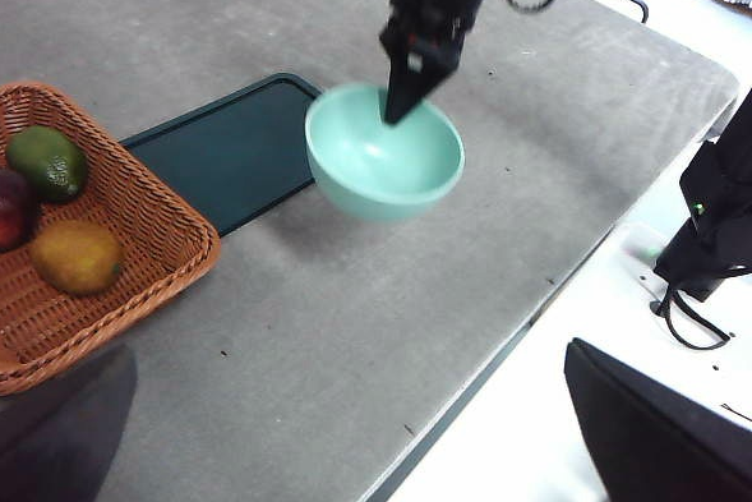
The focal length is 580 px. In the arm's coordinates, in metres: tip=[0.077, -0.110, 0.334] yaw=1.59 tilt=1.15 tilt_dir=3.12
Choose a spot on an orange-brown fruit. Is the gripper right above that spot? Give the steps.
Orange-brown fruit: at (77, 257)
Where the gripper would land: below the image
Error right in the image ≈ -0.188 m
Error up in the image ≈ 0.229 m
Image right, in the arm's axes = (cos(yaw), sin(yaw)) = (cos(1.59), sin(1.59)) = (-0.019, 1.000)
Image up, in the arm's axes = (-sin(yaw), cos(yaw)) = (-1.000, -0.019)
Move = error right * image right + error up * image up = -0.188 * (-0.019, 1.000) + 0.229 * (-1.000, -0.019) = (-0.225, -0.192) m
Target = tip + move = (0.077, -0.110) + (-0.225, -0.192) = (-0.148, -0.302) m
Distance to move = sqrt((-0.225)^2 + (-0.192)^2) = 0.296 m
Lined up (within 0.02 m)? 0.296 >= 0.02, so no
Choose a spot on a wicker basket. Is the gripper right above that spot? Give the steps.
Wicker basket: at (128, 308)
Where the gripper would land: below the image
Error right in the image ≈ -0.137 m
Error up in the image ≈ 0.183 m
Image right, in the arm's axes = (cos(yaw), sin(yaw)) = (cos(1.59), sin(1.59)) = (-0.019, 1.000)
Image up, in the arm's axes = (-sin(yaw), cos(yaw)) = (-1.000, -0.019)
Move = error right * image right + error up * image up = -0.137 * (-0.019, 1.000) + 0.183 * (-1.000, -0.019) = (-0.180, -0.140) m
Target = tip + move = (0.077, -0.110) + (-0.180, -0.140) = (-0.103, -0.250) m
Distance to move = sqrt((-0.180)^2 + (-0.140)^2) = 0.228 m
Lined up (within 0.02 m)? 0.228 >= 0.02, so no
